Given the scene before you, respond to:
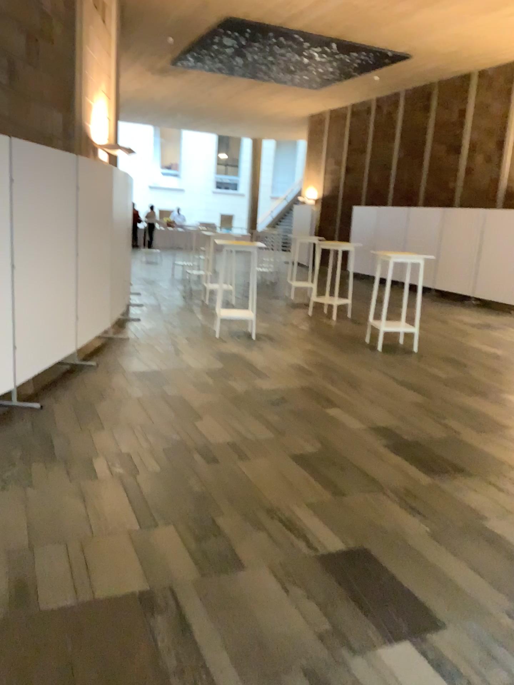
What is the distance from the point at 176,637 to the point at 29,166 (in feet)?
11.3

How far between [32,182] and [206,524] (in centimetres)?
290

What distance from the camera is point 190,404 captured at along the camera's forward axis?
15.2 feet

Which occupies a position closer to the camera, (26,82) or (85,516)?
(85,516)

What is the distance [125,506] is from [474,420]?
297 cm

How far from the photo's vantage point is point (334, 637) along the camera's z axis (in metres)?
2.15

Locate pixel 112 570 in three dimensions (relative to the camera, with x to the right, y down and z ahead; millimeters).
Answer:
(-626, 986, 2449)

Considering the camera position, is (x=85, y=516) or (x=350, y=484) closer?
(x=85, y=516)

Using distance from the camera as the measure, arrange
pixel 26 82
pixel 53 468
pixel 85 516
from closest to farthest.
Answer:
pixel 85 516 < pixel 53 468 < pixel 26 82

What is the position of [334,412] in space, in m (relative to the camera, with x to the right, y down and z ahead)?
(0.63, 0.59, 4.70)

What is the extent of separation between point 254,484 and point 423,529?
3.18 feet

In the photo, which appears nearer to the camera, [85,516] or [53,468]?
[85,516]

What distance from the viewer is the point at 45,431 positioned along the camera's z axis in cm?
389

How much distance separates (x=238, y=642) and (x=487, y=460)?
7.97 ft

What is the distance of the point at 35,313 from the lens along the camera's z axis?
4.47 m

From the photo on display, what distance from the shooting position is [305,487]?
132 inches

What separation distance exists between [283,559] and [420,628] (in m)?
0.66

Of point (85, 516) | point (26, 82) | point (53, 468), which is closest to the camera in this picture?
point (85, 516)

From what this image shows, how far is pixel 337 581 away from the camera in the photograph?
2.48 metres

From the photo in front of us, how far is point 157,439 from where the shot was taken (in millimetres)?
3896

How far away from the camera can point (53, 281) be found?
15.6 feet

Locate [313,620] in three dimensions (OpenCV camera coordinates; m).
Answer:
(0.22, 1.09, 2.22)

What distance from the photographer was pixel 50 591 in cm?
229
